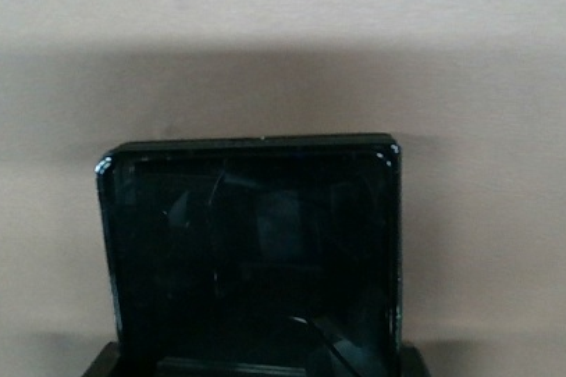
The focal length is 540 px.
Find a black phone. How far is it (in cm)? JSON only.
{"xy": [253, 249], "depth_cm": 12.7}
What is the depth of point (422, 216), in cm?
13.8
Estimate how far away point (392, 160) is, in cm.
12.1
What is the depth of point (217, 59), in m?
0.129
